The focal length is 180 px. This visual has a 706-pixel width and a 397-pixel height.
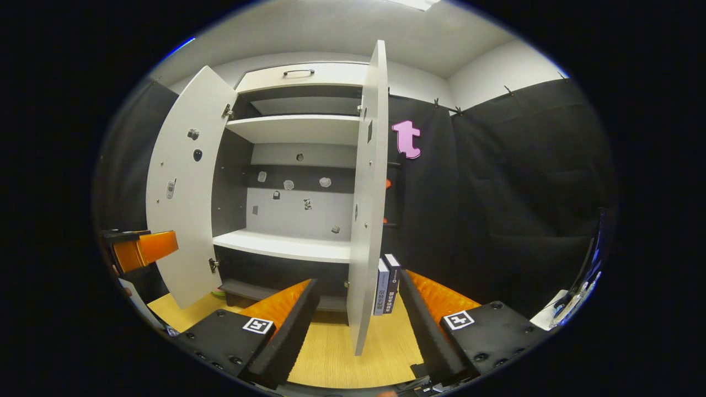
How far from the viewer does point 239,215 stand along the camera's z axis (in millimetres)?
635

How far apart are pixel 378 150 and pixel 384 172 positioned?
33 mm

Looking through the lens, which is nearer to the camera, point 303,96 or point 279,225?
point 303,96

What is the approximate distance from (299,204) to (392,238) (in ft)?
1.813

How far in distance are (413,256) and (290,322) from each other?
3.320 feet

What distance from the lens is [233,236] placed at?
1.694ft

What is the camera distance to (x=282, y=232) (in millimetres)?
722

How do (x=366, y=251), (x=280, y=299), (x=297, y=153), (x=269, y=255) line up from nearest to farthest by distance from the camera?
1. (x=280, y=299)
2. (x=366, y=251)
3. (x=269, y=255)
4. (x=297, y=153)

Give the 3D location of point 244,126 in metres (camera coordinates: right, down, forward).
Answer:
(-0.398, -0.313, 0.482)

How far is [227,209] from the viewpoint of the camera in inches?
21.35

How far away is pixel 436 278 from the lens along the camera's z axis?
3.154 feet

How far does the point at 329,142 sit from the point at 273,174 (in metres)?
0.300

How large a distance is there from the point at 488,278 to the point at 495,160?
79.3 cm

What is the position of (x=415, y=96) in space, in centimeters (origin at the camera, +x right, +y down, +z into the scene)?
(64.5, -126.7, 142.6)

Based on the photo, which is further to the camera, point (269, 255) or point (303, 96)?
point (303, 96)

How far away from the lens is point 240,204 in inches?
25.47

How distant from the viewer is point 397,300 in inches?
27.59

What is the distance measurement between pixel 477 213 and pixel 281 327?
3.689 ft

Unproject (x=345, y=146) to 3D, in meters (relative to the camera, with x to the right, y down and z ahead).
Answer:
(-0.041, -0.288, 0.751)

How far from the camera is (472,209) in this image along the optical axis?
90.0 centimetres

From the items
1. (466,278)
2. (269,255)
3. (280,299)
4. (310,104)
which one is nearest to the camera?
(280,299)

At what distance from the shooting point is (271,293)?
0.489m

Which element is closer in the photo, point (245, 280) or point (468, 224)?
point (245, 280)
